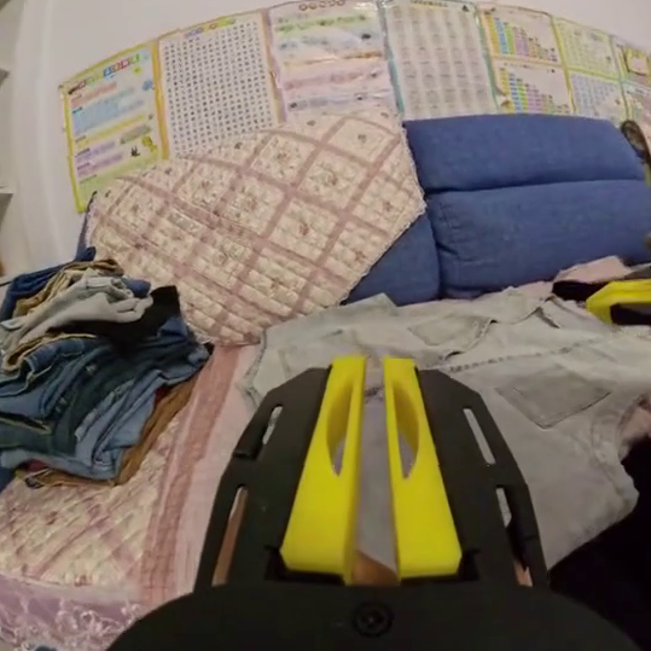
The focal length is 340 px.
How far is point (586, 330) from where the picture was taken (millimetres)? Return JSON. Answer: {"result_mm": 717}
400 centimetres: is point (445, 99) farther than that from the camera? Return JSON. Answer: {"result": false}
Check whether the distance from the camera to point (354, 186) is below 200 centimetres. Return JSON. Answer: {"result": true}
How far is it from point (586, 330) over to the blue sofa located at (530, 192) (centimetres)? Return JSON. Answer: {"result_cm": 75.2}
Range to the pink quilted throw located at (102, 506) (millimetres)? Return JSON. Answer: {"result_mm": 538}
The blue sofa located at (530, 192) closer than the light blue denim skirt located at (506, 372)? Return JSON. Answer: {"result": false}
